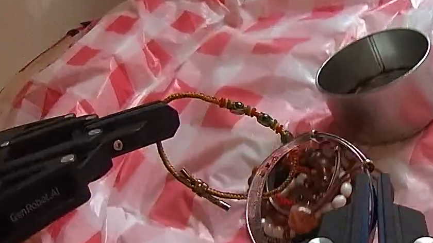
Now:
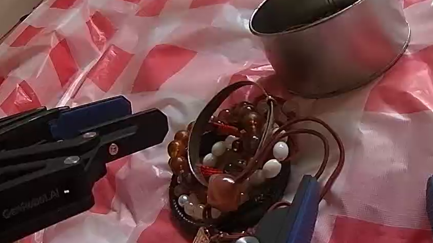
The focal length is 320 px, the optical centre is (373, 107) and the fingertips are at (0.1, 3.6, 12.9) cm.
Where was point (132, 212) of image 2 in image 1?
[210, 229]
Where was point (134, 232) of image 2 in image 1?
out of view
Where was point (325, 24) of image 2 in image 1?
[380, 91]
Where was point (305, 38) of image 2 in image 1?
[366, 102]
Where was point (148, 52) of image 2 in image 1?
[216, 91]
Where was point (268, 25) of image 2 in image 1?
[332, 84]
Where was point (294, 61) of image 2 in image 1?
[353, 115]
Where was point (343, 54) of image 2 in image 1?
[394, 115]
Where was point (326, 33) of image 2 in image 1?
[382, 99]
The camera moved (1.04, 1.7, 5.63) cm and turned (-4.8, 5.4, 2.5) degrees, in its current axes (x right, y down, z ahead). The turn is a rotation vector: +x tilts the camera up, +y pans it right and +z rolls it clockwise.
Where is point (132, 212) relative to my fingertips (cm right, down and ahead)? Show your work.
Match in image 1: (210, 229)
Lens distortion: too large to triangulate
Depth by eye ≈ 15.2 cm
Right of the camera ≈ -15.3 cm
Down from the camera ≈ 6.7 cm
Offset = (right, down, depth) - fingertips = (-15.3, 6.7, 15.2) - (0.1, 3.6, 12.9) = (-15.4, 3.1, 2.3) cm
Is that point where the fingertips would close? no
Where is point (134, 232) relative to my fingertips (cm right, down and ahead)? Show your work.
Match in image 1: out of view, so can't triangulate
Depth by eye ≈ 14.2 cm
Right of the camera ≈ -14.5 cm
Down from the camera ≈ 7.6 cm
Offset = (right, down, depth) - fingertips = (-14.5, 7.6, 14.2) - (0.1, 3.6, 12.9) = (-14.6, 4.0, 1.3) cm
Is that point where the fingertips would close? no
